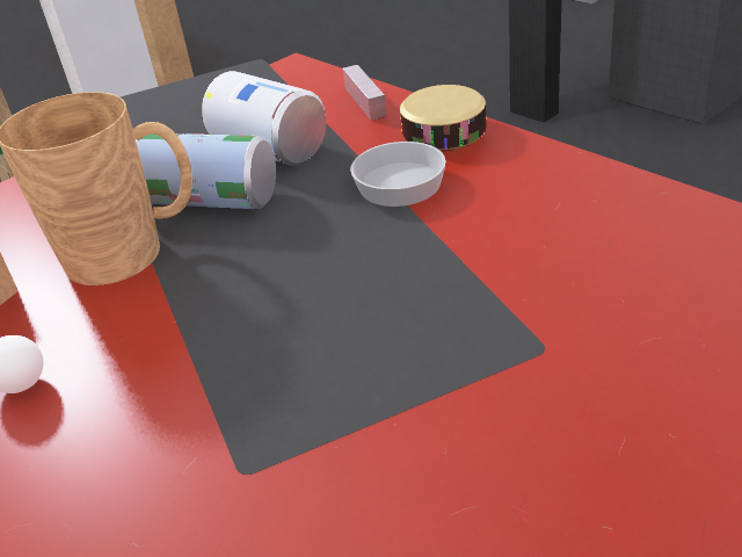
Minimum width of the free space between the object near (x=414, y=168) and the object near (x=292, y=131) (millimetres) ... 63 mm
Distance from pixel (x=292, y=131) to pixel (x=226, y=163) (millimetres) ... 94 mm
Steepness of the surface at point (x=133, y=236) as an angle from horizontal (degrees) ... 85 deg
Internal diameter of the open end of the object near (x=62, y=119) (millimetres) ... 97 mm
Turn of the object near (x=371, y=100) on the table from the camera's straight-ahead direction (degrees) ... 14 deg
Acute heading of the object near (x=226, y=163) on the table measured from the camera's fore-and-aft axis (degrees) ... 71 deg
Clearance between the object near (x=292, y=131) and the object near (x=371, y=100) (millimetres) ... 64 mm
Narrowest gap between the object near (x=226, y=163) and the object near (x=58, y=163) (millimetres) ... 17 mm
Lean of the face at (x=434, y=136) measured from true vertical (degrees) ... 0 deg
